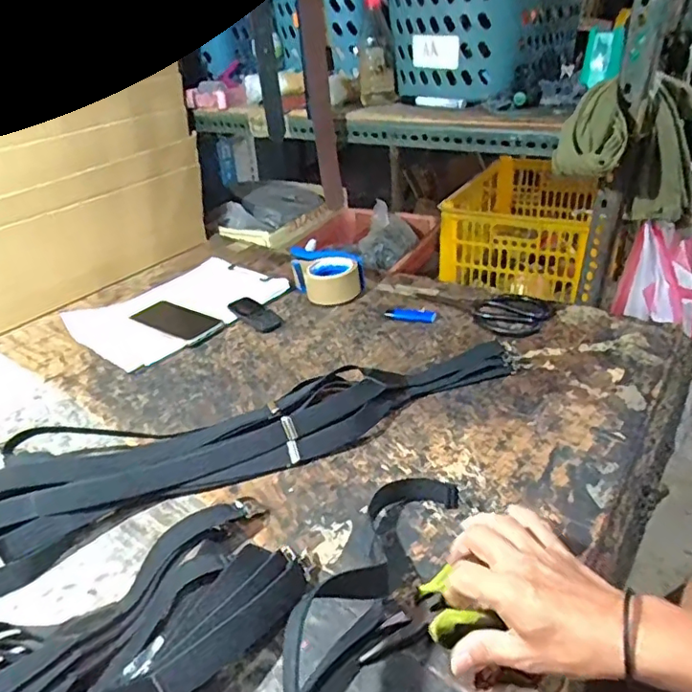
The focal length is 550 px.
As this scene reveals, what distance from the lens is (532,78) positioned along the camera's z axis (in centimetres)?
84.4

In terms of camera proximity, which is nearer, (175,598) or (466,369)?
(175,598)

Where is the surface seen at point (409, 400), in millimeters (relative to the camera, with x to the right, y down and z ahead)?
(80, 68, 695)

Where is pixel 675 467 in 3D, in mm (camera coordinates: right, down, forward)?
(915, 337, 1519)

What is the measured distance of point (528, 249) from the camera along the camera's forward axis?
949mm

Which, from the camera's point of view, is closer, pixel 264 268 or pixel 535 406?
pixel 535 406

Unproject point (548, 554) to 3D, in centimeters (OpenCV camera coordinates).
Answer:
(15.0, 15.4, 41.0)

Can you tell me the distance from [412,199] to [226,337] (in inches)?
78.56

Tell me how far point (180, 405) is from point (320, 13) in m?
0.590

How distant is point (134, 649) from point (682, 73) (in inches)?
41.65

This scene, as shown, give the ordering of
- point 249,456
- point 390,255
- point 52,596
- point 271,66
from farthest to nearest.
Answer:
point 390,255 > point 271,66 > point 249,456 > point 52,596

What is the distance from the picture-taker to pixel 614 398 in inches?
25.56

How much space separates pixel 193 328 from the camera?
891mm

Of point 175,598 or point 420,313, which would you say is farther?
point 420,313

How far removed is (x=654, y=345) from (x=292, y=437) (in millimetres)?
484

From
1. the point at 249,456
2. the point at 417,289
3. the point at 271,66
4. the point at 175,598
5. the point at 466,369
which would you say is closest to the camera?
the point at 175,598

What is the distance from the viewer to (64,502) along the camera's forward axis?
1.824ft

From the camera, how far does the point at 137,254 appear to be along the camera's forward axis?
44.22 inches

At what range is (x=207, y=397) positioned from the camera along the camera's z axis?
2.512ft

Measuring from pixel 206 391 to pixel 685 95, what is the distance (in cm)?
72.7

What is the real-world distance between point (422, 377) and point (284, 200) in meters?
0.850

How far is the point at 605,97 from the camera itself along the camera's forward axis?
64.0 cm

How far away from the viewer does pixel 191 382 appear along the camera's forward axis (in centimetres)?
80.0
